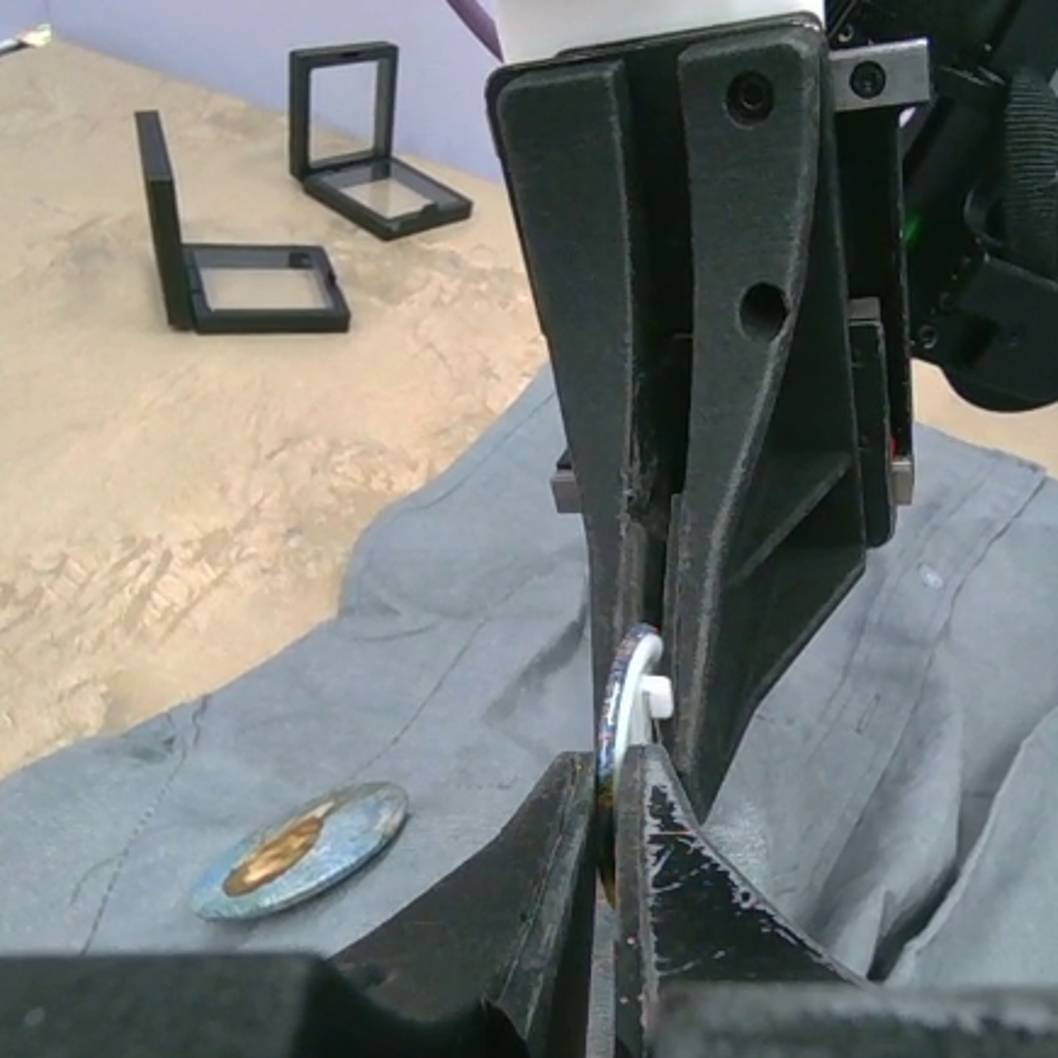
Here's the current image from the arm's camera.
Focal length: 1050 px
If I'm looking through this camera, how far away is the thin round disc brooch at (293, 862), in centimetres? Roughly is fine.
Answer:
Approx. 28 cm
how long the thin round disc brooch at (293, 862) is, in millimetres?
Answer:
Approx. 63 mm
